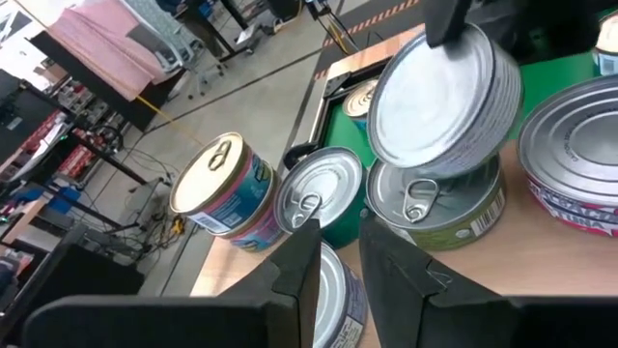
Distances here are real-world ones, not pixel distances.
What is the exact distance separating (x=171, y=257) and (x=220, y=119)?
1.605m

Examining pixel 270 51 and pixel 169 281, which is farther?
pixel 270 51

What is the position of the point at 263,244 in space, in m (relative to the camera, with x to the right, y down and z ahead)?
(-0.044, 0.061, 0.285)

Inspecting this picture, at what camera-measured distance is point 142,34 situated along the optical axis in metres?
3.674

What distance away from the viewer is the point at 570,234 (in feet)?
0.538

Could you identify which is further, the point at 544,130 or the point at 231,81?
the point at 231,81

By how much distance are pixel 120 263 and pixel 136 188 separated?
102.3 cm

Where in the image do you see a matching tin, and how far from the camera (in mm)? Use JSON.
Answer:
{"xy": [436, 202], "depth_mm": 187}

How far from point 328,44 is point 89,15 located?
2810 mm

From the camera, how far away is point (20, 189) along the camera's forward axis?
2321mm

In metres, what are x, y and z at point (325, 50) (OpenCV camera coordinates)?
(0.130, -1.162, 2.877)

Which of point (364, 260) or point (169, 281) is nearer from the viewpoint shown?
point (364, 260)

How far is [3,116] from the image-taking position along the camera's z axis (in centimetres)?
221.7

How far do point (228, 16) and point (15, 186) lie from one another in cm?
340.2

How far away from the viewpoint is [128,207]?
9.776 ft

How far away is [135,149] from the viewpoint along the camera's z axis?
420.3 centimetres

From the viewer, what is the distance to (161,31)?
11.861 ft

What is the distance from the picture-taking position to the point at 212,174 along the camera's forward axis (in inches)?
10.44
